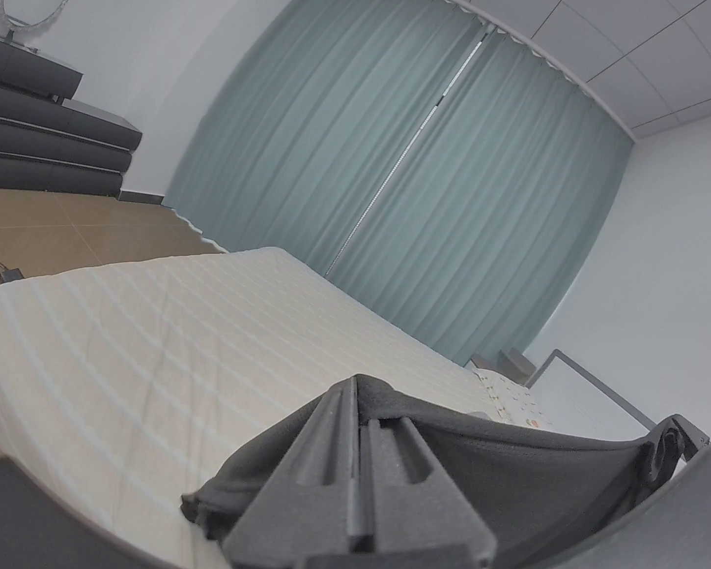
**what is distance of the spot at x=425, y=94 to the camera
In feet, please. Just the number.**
4.9

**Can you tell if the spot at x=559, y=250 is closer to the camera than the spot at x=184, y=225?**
Yes

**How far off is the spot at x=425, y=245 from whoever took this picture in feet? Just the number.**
5.7

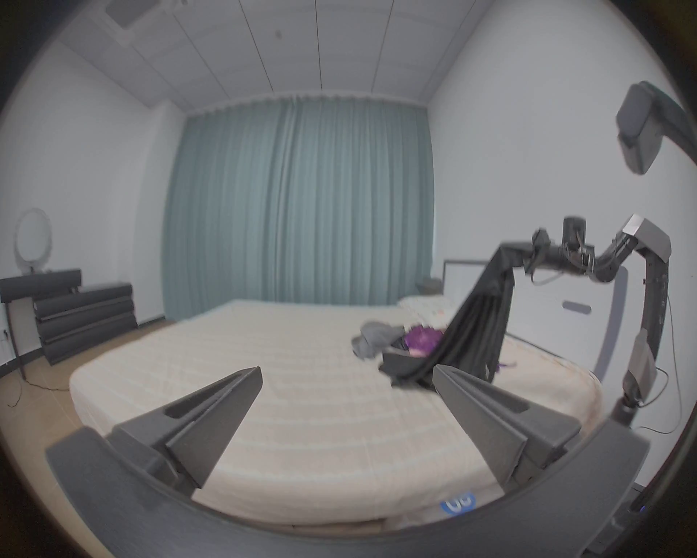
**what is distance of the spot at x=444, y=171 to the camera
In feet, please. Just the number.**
5.4

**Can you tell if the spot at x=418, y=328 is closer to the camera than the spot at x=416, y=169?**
Yes

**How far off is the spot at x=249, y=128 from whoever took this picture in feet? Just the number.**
5.6

